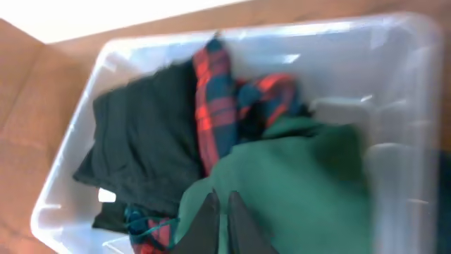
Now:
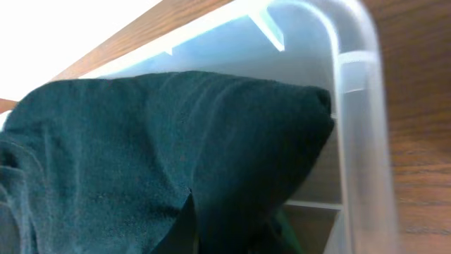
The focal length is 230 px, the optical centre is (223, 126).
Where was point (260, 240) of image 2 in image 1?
on the gripper
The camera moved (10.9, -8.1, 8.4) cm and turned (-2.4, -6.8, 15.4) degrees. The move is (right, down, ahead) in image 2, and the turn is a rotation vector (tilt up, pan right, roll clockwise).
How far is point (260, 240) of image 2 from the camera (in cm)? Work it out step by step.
In image 1: it moves with the camera, so can't triangulate
Depth ≈ 6.1 cm
